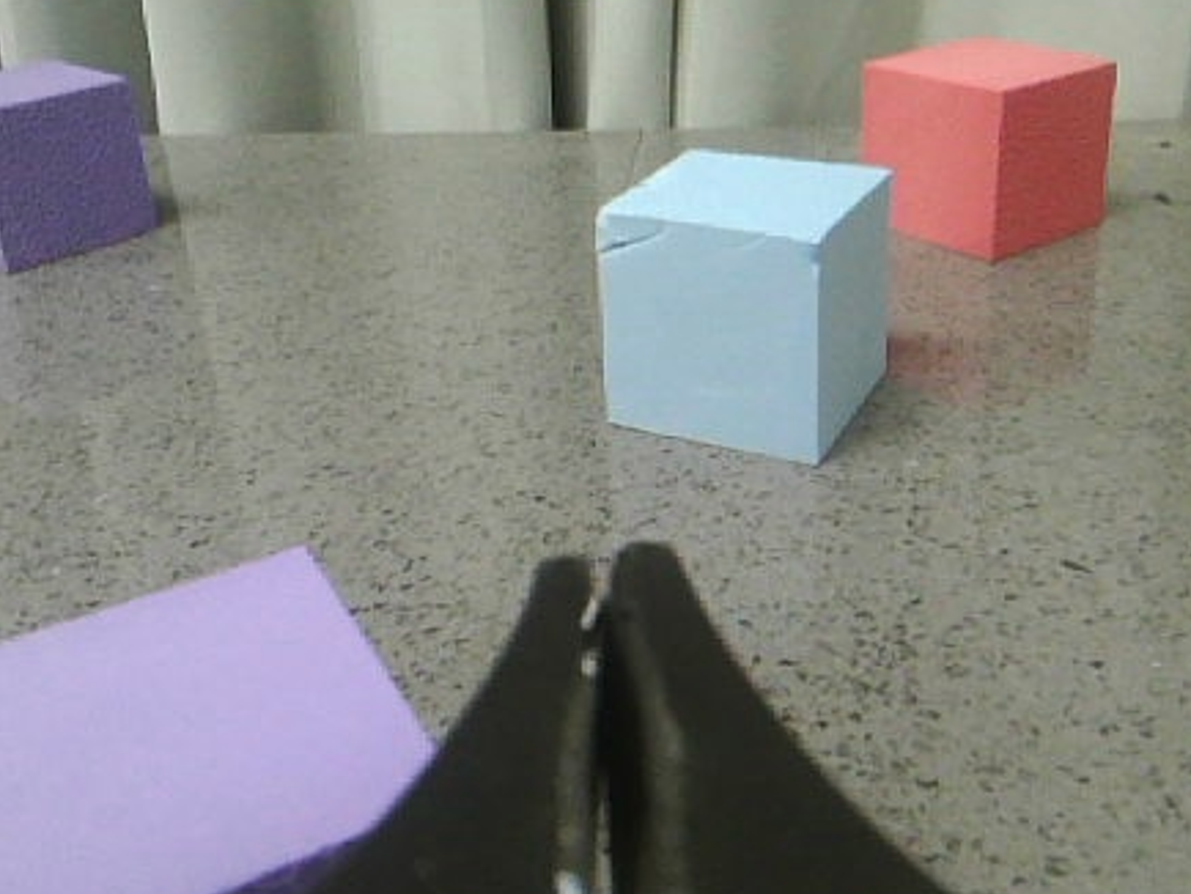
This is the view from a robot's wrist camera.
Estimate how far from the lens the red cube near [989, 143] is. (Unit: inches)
Approximately 17.6 in.

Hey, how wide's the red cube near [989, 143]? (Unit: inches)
Approximately 3.3 in.

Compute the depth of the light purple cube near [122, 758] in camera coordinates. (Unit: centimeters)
Approximately 16.2 cm.

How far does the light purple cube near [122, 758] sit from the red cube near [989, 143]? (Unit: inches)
Approximately 13.9 in.

